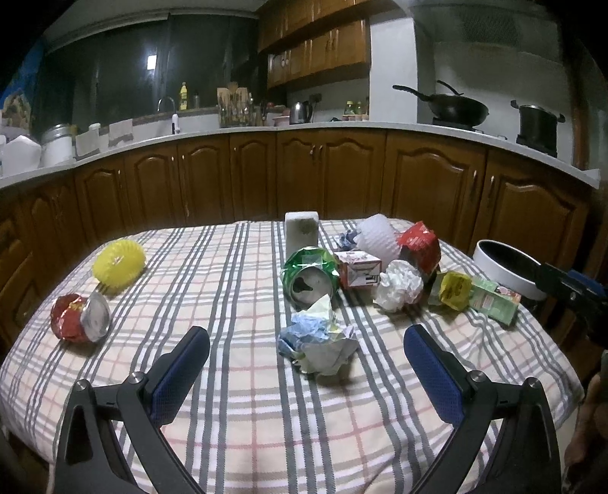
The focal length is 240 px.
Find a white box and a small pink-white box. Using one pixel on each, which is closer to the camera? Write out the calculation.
White box: pixel (301, 228), depth ≈ 34.5 cm
Small pink-white box: pixel (359, 269), depth ≈ 31.1 cm
Depths: 31.1 < 34.5
Answer: small pink-white box
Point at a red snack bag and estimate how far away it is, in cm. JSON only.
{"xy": [420, 247], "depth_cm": 29.8}
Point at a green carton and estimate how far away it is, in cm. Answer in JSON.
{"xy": [494, 302], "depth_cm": 27.1}
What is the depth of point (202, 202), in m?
1.37
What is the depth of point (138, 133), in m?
1.78
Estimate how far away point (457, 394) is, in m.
0.06
